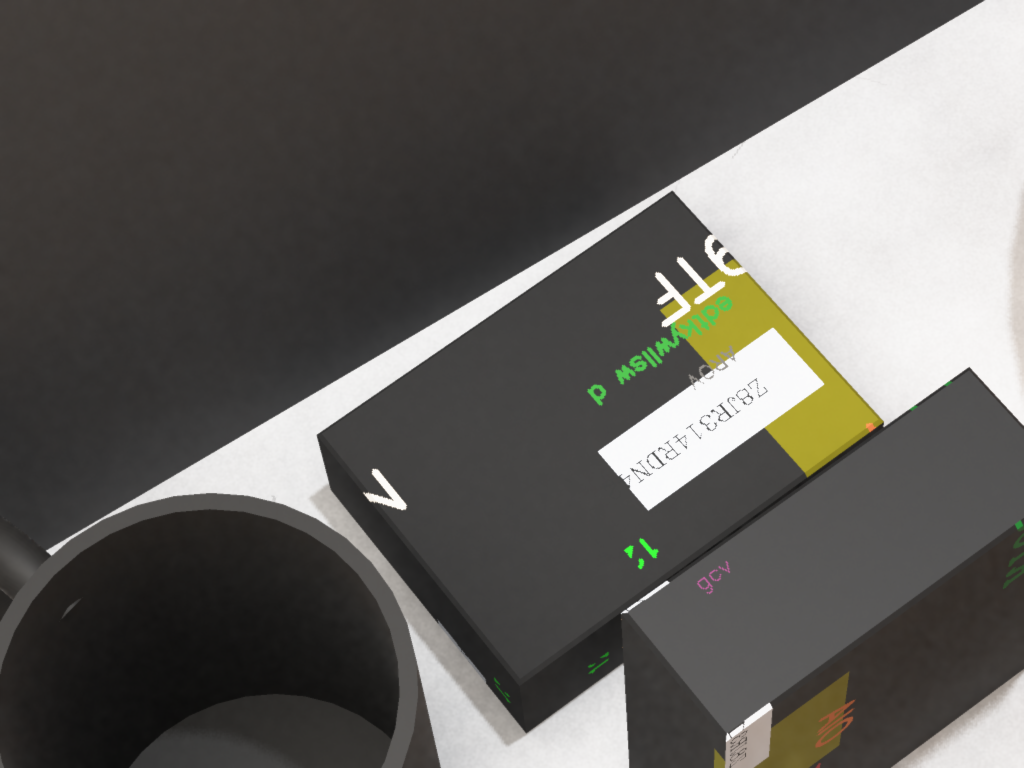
Identify whichever of the spot at pixel x=615, y=114 and the spot at pixel x=386, y=0 lies farther from the camera.
Answer: The more distant is the spot at pixel x=615, y=114.
Identify whichever of the spot at pixel x=417, y=304 and the spot at pixel x=122, y=605 lies farther from the camera.
Answer: The more distant is the spot at pixel x=417, y=304.
Give the 3D distance separating the spot at pixel x=615, y=114 and the box located at x=589, y=450.
Answer: That's roughly 2.7 inches.
please estimate depth for the box located at x=589, y=450
Answer: Estimated at 22.2 inches.
what depth is the spot at pixel x=694, y=502 at
Answer: 22.0 inches or so.
I want to know how far the spot at pixel x=646, y=584 is from the camera.
Answer: 21.7 inches.
distance from camera to the spot at pixel x=126, y=334?
Answer: 21.4 inches or so.
